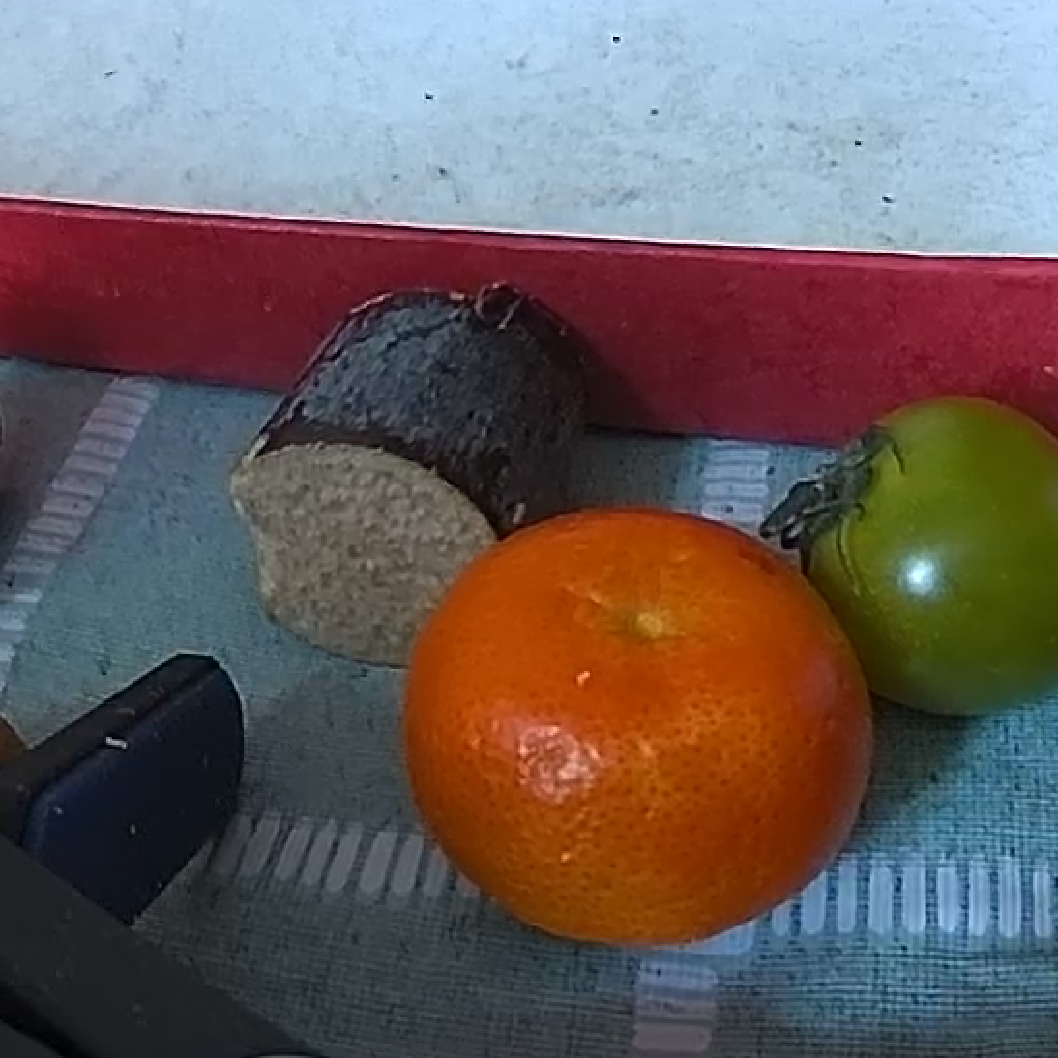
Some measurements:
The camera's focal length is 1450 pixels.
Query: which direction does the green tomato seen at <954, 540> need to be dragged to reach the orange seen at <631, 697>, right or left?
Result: Left
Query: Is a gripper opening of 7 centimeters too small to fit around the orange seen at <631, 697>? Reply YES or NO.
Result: NO
